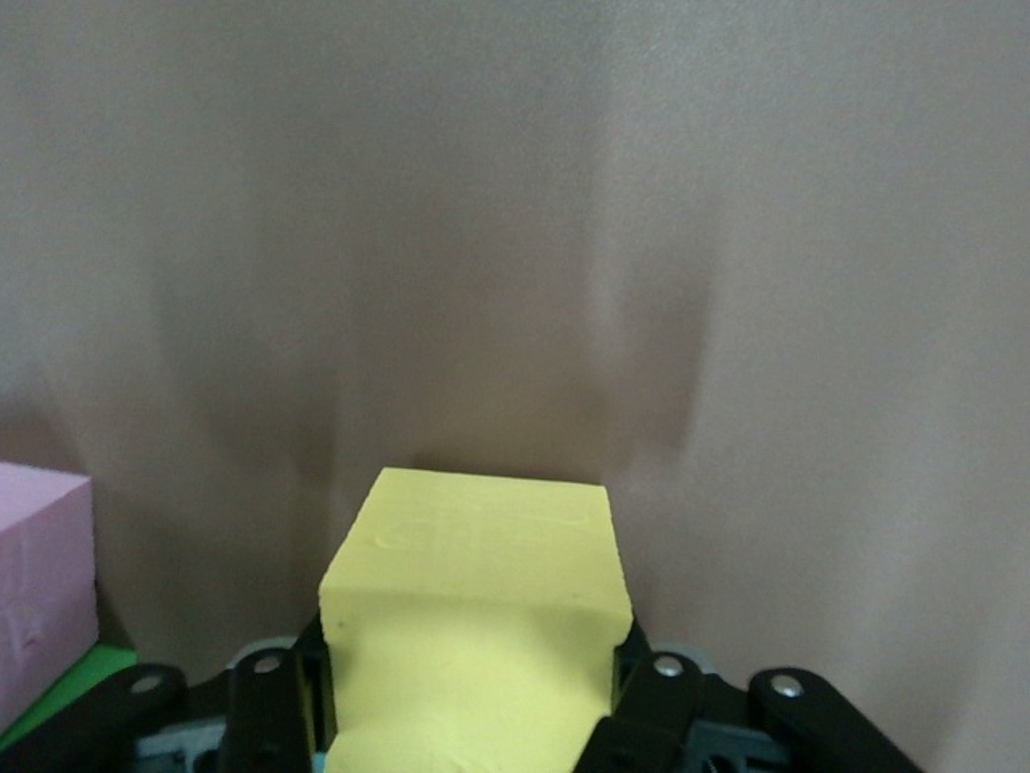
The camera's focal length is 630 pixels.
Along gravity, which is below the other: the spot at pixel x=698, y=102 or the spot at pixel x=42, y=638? spot at pixel x=698, y=102
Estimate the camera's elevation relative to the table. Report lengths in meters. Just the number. 0.163
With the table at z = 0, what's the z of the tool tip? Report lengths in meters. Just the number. 0.026
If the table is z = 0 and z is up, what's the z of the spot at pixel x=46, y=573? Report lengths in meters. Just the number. 0.019
